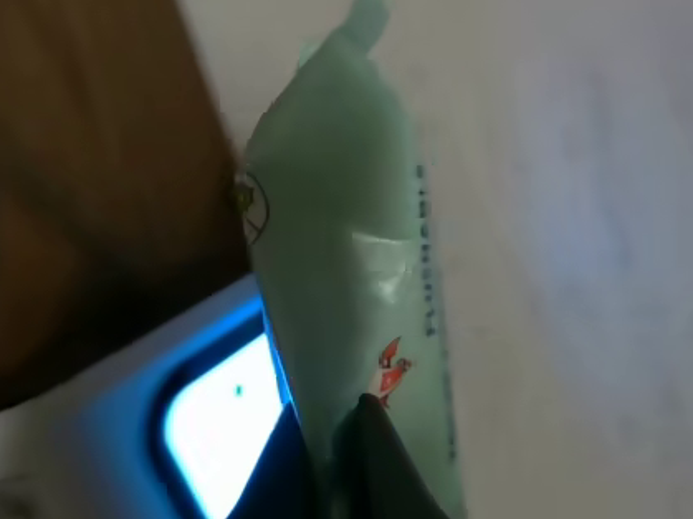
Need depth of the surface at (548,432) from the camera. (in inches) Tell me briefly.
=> The surface at (548,432) has a depth from the camera of 8.6in.
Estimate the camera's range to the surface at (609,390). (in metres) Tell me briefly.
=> The surface at (609,390) sits 0.201m from the camera.
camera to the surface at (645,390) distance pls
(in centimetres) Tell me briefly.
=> From where the picture was taken, the surface at (645,390) is about 19.5cm away.
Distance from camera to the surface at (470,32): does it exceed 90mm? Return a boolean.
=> True
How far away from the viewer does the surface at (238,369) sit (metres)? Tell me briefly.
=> The estimated depth of the surface at (238,369) from the camera is 0.123m.
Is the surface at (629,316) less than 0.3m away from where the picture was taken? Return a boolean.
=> True
